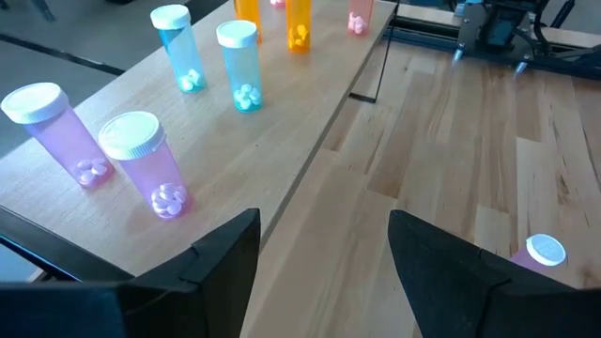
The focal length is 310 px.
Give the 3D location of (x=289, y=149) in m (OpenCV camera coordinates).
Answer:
(-0.009, -0.015, 0.213)

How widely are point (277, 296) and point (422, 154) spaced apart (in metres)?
0.264

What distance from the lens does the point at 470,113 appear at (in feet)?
1.532

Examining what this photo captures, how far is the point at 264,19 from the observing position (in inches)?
13.67

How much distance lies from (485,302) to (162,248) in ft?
0.511

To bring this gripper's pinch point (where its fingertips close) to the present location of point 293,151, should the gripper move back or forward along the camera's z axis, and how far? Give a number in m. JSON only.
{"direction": "forward", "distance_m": 0.103}

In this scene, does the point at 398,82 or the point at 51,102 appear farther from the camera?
the point at 398,82

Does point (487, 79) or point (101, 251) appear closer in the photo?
point (101, 251)

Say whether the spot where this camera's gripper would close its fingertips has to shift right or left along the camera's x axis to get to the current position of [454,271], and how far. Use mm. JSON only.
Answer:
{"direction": "right", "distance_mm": 25}

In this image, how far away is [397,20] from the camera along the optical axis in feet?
2.064

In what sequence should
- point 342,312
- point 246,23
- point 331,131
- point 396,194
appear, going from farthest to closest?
1. point 331,131
2. point 396,194
3. point 342,312
4. point 246,23

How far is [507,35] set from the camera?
52.9 centimetres

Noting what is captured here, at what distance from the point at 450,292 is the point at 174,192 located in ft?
0.481

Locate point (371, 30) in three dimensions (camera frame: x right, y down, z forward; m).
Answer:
(0.075, -0.153, 0.328)

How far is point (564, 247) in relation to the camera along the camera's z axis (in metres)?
0.325

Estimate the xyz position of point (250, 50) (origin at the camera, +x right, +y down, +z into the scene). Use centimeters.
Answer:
(-3.5, -8.1, 20.3)

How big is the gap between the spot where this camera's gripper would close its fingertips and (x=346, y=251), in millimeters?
227

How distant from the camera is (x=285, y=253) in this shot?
322 millimetres

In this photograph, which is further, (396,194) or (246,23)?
(396,194)

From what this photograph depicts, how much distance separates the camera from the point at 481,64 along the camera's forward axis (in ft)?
1.828

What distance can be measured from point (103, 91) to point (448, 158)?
40.0 centimetres

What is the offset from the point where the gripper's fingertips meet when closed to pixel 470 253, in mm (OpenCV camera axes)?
(30, 1, -37)

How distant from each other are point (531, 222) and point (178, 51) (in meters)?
0.403

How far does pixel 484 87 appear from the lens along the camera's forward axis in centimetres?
51.0

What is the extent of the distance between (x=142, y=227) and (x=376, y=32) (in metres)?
0.293

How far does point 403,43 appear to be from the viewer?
0.605 m

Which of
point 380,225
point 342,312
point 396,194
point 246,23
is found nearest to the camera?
point 246,23
